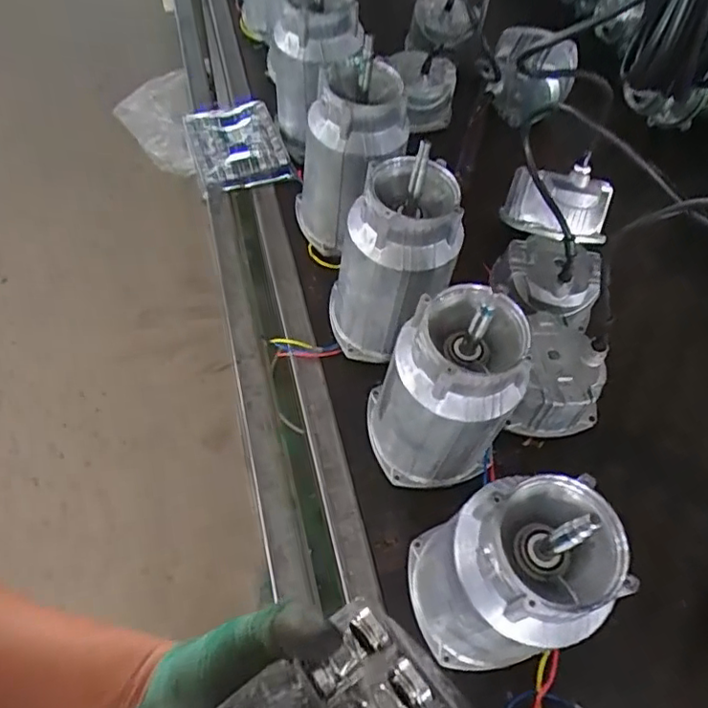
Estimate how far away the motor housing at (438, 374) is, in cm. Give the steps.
Opposite edges: (498, 293), (401, 487)
Actual span ≈ 20.5 cm
Span in pixels = sqrt((498 - 401)^2 + (487 - 293)^2) = 217 px
Focal length ≈ 570 px
Depth = focal length * actual span / span in pixels = 570 * 20.5 / 217 = 53.8 cm
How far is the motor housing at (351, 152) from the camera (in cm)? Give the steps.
Opposite edges: (399, 74), (298, 227)
Actual span ≈ 22.7 cm
Span in pixels = sqrt((399 - 298)^2 + (227 - 74)^2) = 183 px
Depth = focal length * actual span / span in pixels = 570 * 22.7 / 183 = 70.7 cm
